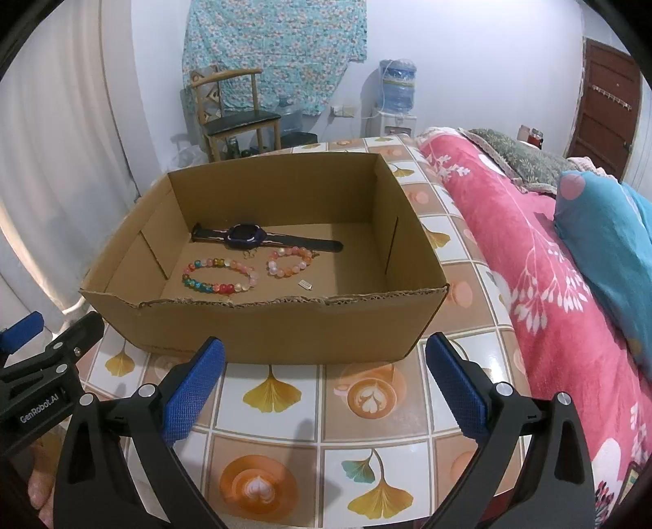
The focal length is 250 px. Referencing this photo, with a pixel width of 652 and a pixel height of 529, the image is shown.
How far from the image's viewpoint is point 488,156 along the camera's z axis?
19.82 inches

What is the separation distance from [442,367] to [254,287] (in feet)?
0.779

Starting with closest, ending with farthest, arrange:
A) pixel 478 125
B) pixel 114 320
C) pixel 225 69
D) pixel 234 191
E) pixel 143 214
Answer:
pixel 114 320
pixel 143 214
pixel 234 191
pixel 225 69
pixel 478 125

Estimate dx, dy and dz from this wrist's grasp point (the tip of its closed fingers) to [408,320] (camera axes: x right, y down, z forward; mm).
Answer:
(58, 0, 38)

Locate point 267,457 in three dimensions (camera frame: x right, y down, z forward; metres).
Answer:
(-0.047, 0.158, 0.162)

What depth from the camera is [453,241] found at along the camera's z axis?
1.029ft

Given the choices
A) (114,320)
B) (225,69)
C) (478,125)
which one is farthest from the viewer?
(478,125)

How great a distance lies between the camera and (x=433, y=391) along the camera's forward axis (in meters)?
0.198

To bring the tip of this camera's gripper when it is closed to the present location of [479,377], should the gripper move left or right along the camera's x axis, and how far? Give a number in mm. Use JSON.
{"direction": "right", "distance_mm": 53}

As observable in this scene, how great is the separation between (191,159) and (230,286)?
160.0 cm

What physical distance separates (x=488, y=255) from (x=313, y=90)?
172.0cm

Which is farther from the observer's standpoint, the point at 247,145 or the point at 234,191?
the point at 247,145

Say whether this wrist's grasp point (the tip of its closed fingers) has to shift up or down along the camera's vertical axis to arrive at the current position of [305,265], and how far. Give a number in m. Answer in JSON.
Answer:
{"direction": "up", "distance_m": 0.041}

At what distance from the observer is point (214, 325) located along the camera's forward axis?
6.37 inches

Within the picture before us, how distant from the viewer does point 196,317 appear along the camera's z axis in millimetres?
154

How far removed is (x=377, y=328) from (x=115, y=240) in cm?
26.3

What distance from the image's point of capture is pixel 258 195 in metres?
0.327

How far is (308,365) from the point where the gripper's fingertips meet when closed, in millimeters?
111

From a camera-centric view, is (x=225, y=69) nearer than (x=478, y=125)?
Yes

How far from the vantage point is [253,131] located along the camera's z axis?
1629mm

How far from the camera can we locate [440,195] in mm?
391

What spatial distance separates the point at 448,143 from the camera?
527 millimetres

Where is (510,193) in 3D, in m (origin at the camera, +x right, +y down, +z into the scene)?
(0.371, -0.150, 0.382)

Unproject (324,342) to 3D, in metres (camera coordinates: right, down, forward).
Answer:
(0.000, 0.055, 0.184)

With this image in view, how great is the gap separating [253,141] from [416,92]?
1271 mm

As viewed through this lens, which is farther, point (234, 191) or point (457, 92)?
point (457, 92)

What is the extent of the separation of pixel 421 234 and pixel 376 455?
18.4 cm
